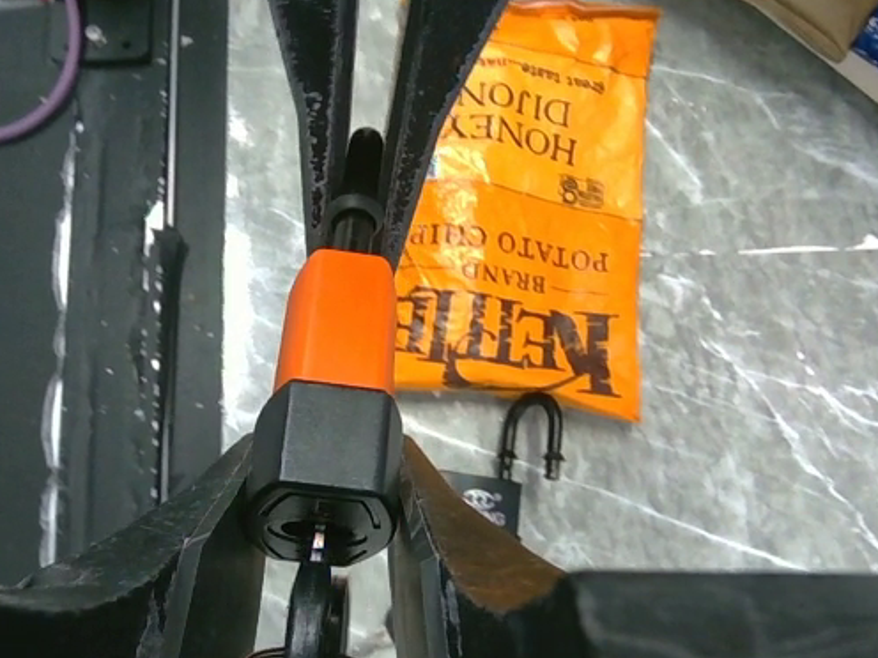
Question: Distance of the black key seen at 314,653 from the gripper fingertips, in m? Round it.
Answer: approx. 0.06 m

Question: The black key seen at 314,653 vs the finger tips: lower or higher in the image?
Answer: lower

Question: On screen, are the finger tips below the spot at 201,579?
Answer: no

